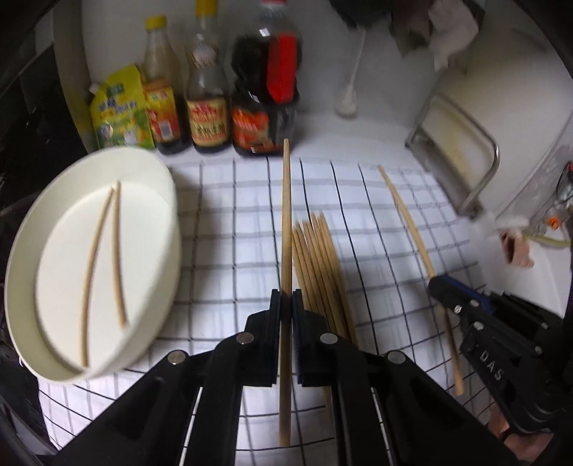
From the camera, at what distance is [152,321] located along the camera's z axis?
0.483ft

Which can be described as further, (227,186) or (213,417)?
(227,186)

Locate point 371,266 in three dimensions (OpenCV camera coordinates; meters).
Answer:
(0.104, 0.031, 0.251)

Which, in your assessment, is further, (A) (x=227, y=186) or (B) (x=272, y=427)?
(A) (x=227, y=186)

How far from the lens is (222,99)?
258mm

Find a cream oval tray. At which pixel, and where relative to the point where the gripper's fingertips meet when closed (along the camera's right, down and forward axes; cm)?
(153, 286), offset (-9.2, -0.3, 0.1)

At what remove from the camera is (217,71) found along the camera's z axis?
0.727 ft

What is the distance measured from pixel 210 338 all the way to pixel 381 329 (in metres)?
0.179

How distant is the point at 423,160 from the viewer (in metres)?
0.377

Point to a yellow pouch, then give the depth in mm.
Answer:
(118,111), 252 mm

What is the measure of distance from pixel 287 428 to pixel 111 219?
289mm

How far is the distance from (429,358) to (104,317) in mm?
360

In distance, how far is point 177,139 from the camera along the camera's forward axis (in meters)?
0.302

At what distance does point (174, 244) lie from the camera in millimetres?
174

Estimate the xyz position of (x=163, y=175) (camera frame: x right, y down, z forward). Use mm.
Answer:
(-127, -68, 195)

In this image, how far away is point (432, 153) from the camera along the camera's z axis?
397 millimetres

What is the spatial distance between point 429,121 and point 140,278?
0.560 m

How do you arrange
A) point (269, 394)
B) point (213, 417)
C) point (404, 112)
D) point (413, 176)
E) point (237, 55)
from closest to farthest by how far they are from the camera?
point (213, 417), point (269, 394), point (237, 55), point (413, 176), point (404, 112)

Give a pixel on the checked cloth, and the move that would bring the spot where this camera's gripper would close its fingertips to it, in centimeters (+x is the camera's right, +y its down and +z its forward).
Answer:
(232,222), offset (-6.4, -5.8, 13.1)

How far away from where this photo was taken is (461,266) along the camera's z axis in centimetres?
25.1

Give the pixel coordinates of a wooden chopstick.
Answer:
(285, 214)
